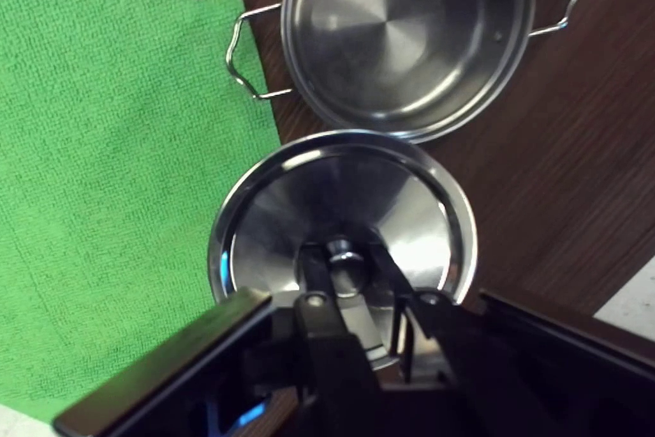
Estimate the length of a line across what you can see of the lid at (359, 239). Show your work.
True size ≈ 9.7 cm
Edges: (231, 189), (470, 282)
Size in the image = √((470 − 231)² + (282 − 189)²) = 256 px
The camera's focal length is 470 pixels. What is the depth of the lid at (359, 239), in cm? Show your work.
Depth = focal length × true size ÷ size in the image = 470 × 9.7 ÷ 256 = 17.8 cm
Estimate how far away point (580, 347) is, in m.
0.104
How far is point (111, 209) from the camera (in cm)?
24.2
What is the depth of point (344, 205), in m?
0.173
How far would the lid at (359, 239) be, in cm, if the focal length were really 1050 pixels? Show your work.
Depth = focal length × true size ÷ size in the image = 1050 × 9.7 ÷ 256 = 39.8 cm
